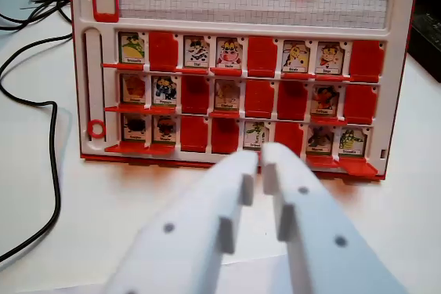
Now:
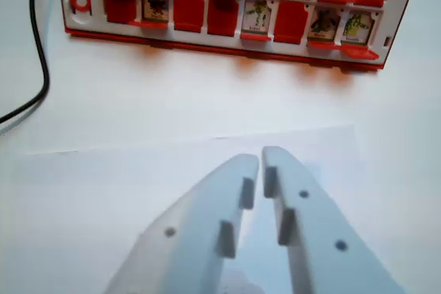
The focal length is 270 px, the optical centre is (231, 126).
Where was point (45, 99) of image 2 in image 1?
[54, 226]
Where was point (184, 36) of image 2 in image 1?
[190, 156]
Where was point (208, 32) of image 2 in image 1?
[212, 151]
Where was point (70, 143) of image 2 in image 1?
[72, 276]
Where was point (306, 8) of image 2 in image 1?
[301, 127]
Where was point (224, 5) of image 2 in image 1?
[226, 128]
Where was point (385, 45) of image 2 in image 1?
[382, 156]
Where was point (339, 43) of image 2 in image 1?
[337, 157]
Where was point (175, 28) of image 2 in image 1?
[182, 149]
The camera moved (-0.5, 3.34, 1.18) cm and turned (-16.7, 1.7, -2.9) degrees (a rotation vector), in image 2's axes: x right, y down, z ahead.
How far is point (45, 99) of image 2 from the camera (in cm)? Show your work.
Same point in image 1: (54, 226)
Lens distortion: small
Without the rotation = (54, 226) rotated by (16.7, -1.7, 2.9) degrees = (50, 135)
Parallax in y = 135 - 99 = 36 px
Pixels from centre = 135 - 126 = 9 px
Depth = (focal length × move down - pixels from centre × move ahead) / parallax = (270 × 3.34 - 9 × 1.18) / 36 = (901.8 - 10.62) / 36 = 891.18 / 36 = 24.8 cm
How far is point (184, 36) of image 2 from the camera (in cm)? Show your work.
Same point in image 1: (190, 156)
Lens distortion: small
Without the rotation = (190, 156) rotated by (16.7, -1.7, 2.9) degrees = (182, 74)
Parallax in y = 74 - 36 = 38 px
Pixels from centre = 74 - 126 = -52 px
Depth = (focal length × move down - pixels from centre × move ahead) / parallax = (270 × 3.34 - (-52) × 1.18) / 38 = (901.8 - (-61.36)) / 38 = 963.16 / 38 = 25.3 cm
